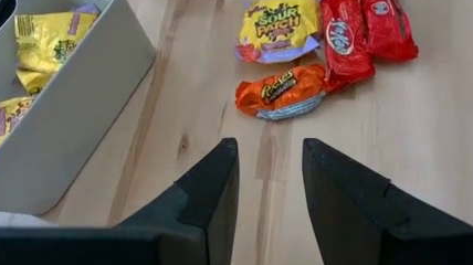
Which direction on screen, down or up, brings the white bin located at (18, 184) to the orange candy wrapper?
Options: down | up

up

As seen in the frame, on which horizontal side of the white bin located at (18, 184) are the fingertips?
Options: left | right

right

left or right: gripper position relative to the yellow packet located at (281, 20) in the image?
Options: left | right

left

